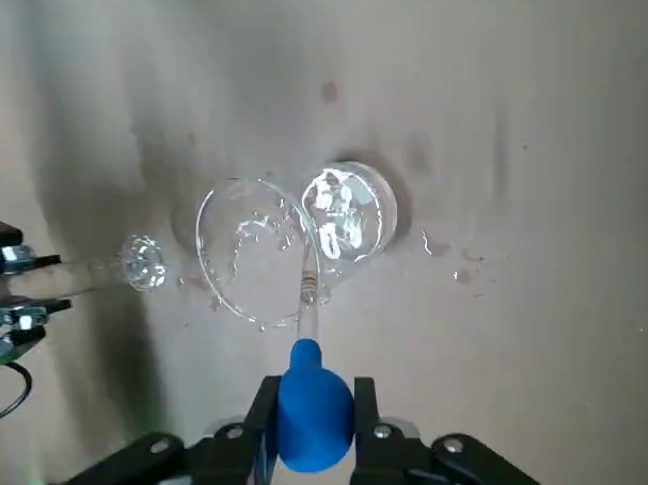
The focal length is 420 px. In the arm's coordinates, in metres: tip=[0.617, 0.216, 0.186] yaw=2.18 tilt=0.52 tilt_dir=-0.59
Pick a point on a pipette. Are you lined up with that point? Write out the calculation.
Pipette: pixel (311, 348)
Where the gripper would land: (448, 261)
Offset right in the picture ≈ -0.008 m
Offset up in the picture ≈ 0.015 m (as if seen from straight overhead; perspective puts the point's pixel below the landing spot)
Picture right, in the arm's axes = (cos(yaw), sin(yaw)) = (cos(2.18), sin(2.18)) = (-0.572, 0.820)
Picture up, in the arm's axes = (-sin(yaw), cos(yaw)) = (-0.820, -0.572)
Move = offset right · picture right + offset up · picture up = -0.008 · (-0.572, 0.820) + 0.015 · (-0.820, -0.572) = (-0.008, -0.015) m
Goal = tip + move = (0.617, 0.216) + (-0.008, -0.015) = (0.609, 0.201) m
Distance to move = √((-0.008)² + (-0.015)²) = 0.017 m
Lined up (within 0.02 m)? 0.017 < 0.02, so yes
